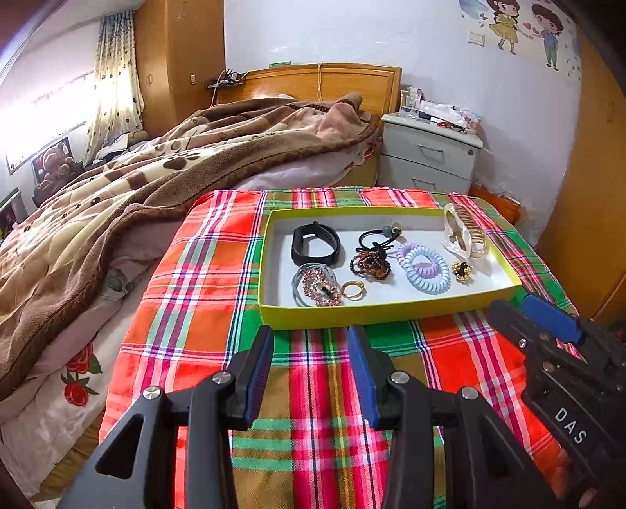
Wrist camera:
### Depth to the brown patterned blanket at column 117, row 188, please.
roughly 55.7 cm

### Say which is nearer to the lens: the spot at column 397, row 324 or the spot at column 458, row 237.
the spot at column 397, row 324

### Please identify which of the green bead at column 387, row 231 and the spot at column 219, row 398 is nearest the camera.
the spot at column 219, row 398

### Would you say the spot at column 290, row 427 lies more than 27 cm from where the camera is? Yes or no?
no

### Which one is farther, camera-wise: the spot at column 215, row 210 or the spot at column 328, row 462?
the spot at column 215, row 210

